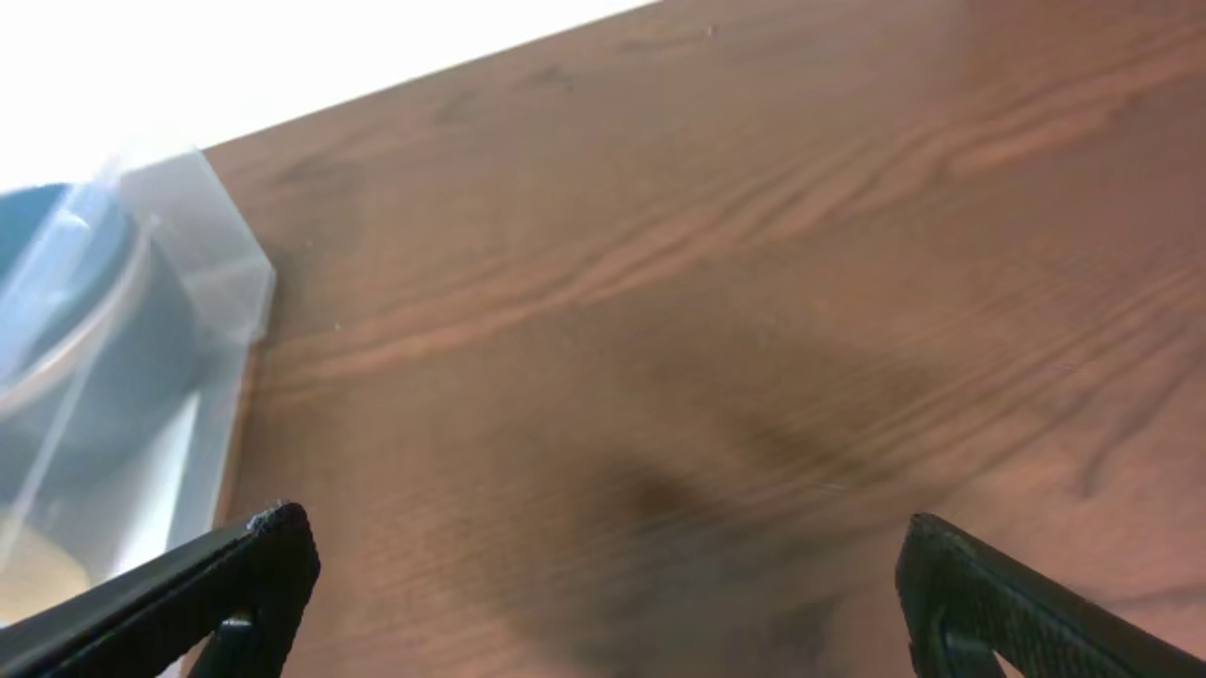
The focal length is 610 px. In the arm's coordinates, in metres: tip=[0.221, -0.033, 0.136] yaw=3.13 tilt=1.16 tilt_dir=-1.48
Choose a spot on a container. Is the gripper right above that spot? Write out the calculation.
Container: pixel (198, 245)
Going straight down, the gripper lands: below the picture
Error right in the picture ≈ -0.254 m
Error up in the picture ≈ 0.229 m
Picture right, in the arm's axes = (cos(yaw), sin(yaw)) = (cos(3.13), sin(3.13)) = (-1.000, 0.012)
Picture up, in the arm's axes = (-sin(yaw), cos(yaw)) = (-0.012, -1.000)
Move = error right × picture right + error up × picture up = -0.254 × (-1.000, 0.012) + 0.229 × (-0.012, -1.000) = (0.251, -0.232) m
New position = tip + move = (0.221, -0.033) + (0.251, -0.232) = (0.472, -0.265) m
Distance to move = √(0.251² + (-0.232)²) = 0.342 m
Lined up (within 0.02 m)? 0.342 ≥ 0.02, so no
